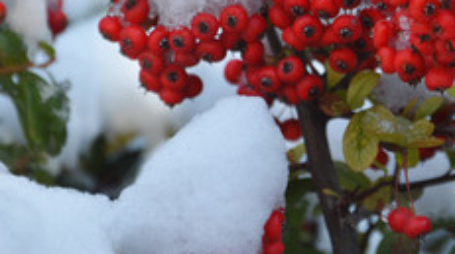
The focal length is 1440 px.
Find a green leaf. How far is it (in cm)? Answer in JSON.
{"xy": [38, 111], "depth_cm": 44.8}
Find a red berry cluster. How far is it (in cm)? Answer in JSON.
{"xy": [339, 34], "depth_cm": 36.8}
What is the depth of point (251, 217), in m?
0.358
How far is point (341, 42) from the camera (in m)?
0.371
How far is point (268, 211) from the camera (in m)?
0.363
